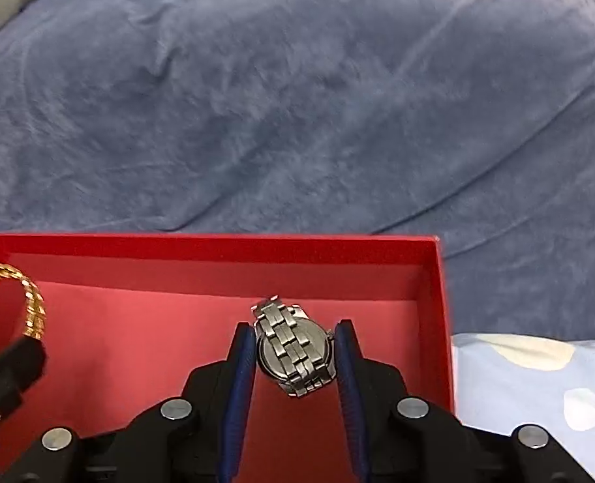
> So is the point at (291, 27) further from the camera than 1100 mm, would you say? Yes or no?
No
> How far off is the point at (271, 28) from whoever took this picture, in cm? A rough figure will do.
49
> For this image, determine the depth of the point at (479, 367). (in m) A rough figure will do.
0.16
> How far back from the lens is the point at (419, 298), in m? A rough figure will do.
0.18
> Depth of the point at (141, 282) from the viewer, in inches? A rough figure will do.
8
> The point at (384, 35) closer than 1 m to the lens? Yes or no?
Yes
